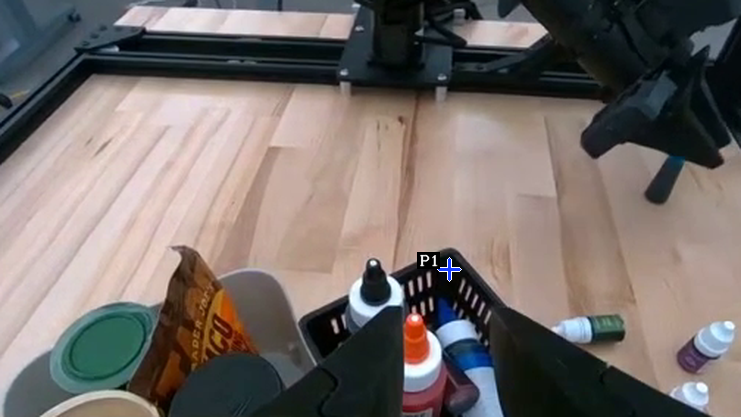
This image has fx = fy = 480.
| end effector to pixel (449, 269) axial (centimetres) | 19.8 |
